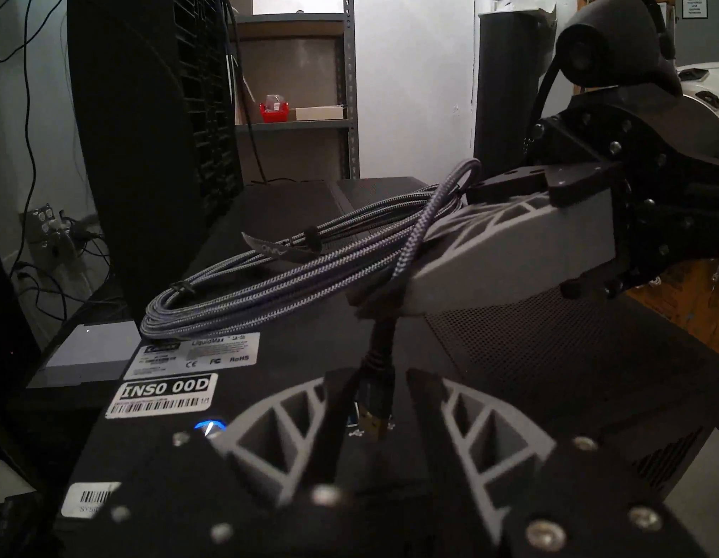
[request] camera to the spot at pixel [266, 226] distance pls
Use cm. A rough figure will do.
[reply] 41 centimeters
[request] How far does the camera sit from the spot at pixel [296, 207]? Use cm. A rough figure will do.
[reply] 49 centimeters
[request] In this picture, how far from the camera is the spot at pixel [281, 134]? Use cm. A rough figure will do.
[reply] 156 centimeters
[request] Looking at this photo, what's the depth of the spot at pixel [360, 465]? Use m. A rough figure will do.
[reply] 0.12 meters
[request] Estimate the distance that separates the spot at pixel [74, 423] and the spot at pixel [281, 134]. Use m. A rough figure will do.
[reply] 1.36 meters
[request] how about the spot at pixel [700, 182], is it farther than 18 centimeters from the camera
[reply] nope
